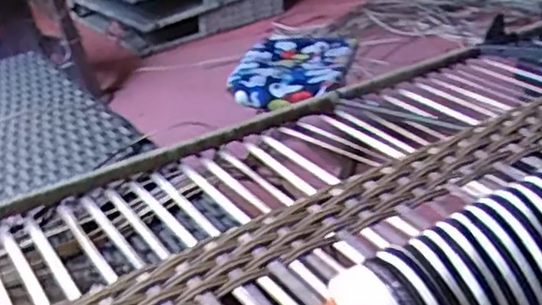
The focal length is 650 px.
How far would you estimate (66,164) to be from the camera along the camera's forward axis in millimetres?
763

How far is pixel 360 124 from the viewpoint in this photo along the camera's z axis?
0.768m

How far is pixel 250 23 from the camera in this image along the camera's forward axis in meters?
2.218

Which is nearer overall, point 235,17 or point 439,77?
point 439,77

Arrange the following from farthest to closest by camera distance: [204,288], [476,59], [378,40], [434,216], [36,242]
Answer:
[378,40], [476,59], [36,242], [434,216], [204,288]

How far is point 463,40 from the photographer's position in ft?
6.662

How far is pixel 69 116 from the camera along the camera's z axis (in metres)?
0.872

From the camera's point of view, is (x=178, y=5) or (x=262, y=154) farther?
(x=178, y=5)

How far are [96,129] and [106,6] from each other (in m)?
1.465

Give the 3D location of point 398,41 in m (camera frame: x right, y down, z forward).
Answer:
(0.400, -0.348, 2.040)

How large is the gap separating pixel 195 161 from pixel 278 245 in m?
0.290

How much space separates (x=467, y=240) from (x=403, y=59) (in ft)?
6.023

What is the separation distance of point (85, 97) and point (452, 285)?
0.760 m

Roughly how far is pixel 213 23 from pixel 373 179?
1741 mm

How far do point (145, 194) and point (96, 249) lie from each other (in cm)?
9.5

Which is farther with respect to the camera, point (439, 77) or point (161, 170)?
point (439, 77)

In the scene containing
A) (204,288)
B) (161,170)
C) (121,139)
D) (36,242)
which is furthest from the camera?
(121,139)

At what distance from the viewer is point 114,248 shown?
596 mm

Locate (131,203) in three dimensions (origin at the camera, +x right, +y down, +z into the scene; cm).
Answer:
(-14.1, 5.2, 65.8)

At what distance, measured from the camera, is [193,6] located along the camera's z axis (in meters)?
2.136

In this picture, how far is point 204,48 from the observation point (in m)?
2.111

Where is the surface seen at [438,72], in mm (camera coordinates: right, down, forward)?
(227, -108, 883)

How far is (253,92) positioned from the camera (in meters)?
1.280
